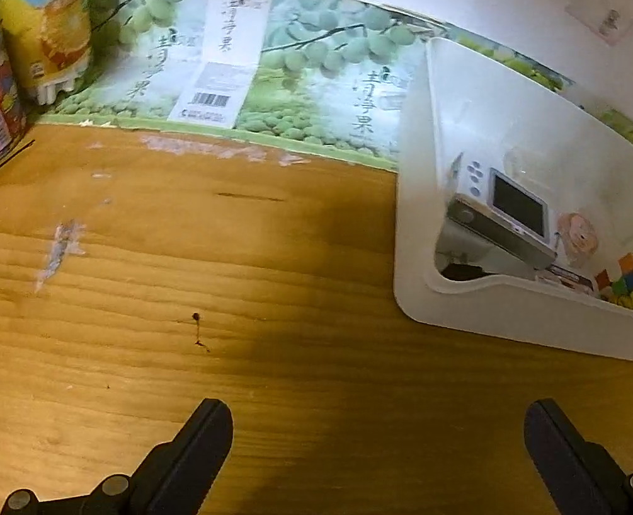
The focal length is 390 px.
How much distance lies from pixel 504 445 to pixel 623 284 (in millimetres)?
192

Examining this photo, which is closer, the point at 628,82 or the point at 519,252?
the point at 519,252

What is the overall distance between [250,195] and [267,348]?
0.361ft

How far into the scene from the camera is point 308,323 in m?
0.229

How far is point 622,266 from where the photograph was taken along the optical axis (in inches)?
10.64

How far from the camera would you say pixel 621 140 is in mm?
318

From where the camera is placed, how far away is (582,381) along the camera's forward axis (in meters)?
0.247

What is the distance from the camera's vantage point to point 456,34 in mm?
291

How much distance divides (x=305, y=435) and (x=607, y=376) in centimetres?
26.6

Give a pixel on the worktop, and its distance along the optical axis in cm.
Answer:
(121, 316), 20.7 cm

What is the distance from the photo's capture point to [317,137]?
0.311 meters

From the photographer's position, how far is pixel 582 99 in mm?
317

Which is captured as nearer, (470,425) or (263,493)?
(263,493)

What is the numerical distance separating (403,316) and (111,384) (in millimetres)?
185

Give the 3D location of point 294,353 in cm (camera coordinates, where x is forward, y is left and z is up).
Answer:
(21.7, 1.3, -5.5)

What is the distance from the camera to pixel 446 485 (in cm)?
19.1

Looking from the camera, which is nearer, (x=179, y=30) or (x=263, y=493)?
(x=263, y=493)

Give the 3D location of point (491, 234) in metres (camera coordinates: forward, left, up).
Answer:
(0.237, -0.114, 0.017)
